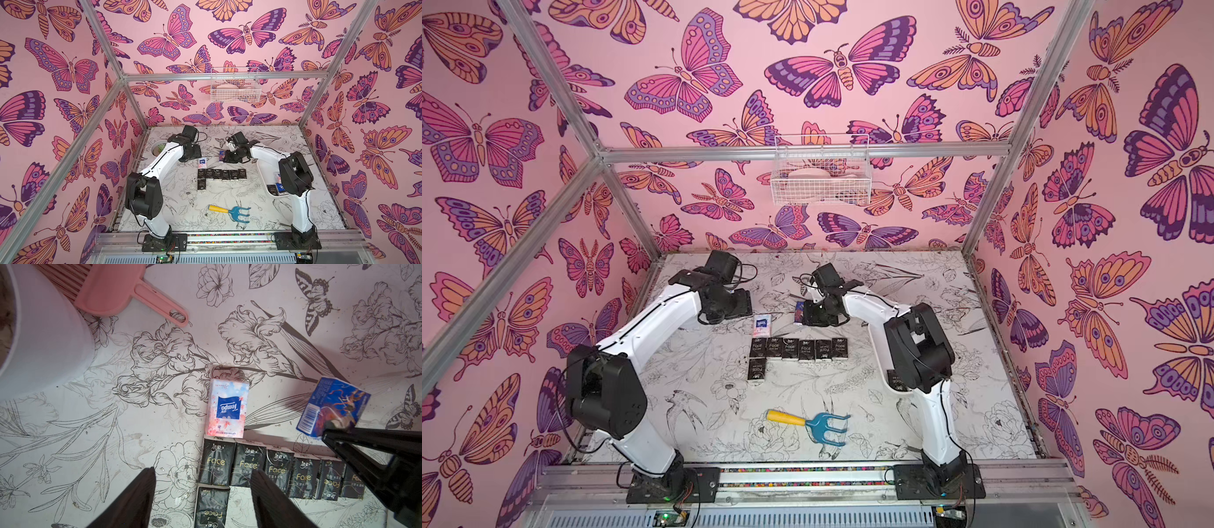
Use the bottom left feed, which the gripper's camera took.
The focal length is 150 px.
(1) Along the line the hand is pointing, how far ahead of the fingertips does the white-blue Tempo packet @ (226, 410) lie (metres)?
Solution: About 0.109 metres.
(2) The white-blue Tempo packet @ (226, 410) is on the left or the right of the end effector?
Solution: Right.
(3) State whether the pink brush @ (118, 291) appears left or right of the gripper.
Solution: Left.
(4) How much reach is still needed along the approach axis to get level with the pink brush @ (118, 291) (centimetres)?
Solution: About 16.9 centimetres.
